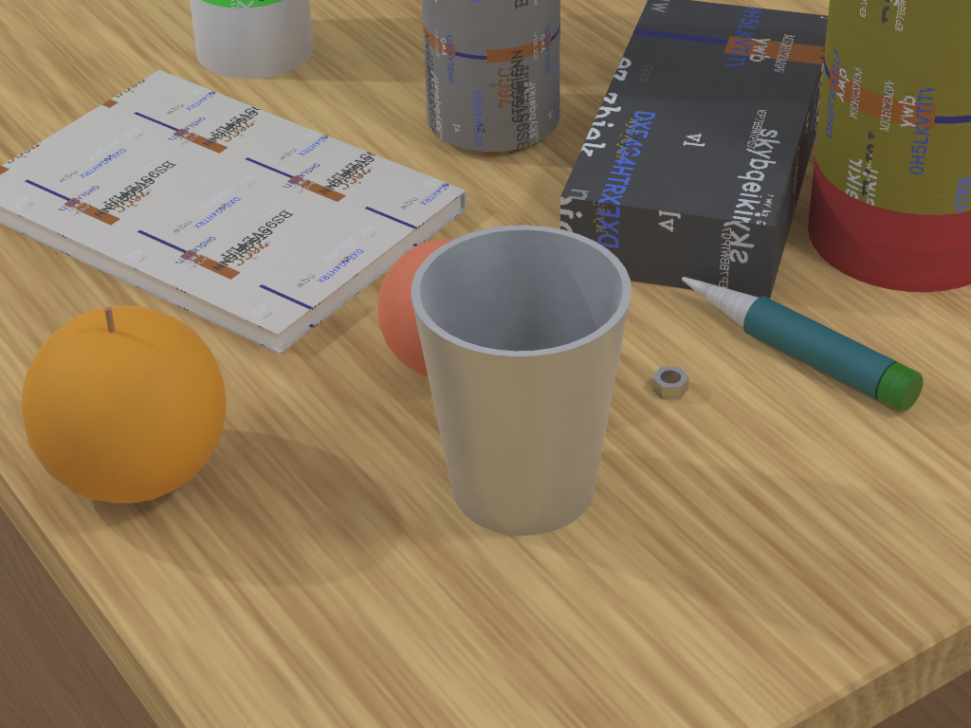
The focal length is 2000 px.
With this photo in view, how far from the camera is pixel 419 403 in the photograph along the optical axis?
2.636ft

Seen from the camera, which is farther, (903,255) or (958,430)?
(903,255)

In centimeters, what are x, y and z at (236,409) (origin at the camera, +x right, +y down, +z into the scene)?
(-10.0, 1.8, 80.3)

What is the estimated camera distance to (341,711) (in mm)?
677

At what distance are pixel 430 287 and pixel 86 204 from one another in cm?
24.7

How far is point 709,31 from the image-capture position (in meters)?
0.953

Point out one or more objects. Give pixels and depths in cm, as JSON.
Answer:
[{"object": "nut", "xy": [670, 383], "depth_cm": 81.0}, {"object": "marker", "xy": [817, 346], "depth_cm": 80.4}]

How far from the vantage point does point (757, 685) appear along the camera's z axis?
68.2cm

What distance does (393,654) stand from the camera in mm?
697

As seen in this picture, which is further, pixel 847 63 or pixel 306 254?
pixel 306 254

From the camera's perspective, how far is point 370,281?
86.7cm

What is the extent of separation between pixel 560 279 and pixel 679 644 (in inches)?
5.56

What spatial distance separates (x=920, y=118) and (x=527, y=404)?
22.4cm

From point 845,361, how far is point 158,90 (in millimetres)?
378

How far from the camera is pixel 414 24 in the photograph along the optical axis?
1.046 m

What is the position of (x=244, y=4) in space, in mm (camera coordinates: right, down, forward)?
(-118, -176, 979)

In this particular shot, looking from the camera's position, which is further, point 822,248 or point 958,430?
point 822,248

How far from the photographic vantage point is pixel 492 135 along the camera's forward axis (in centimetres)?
93.1
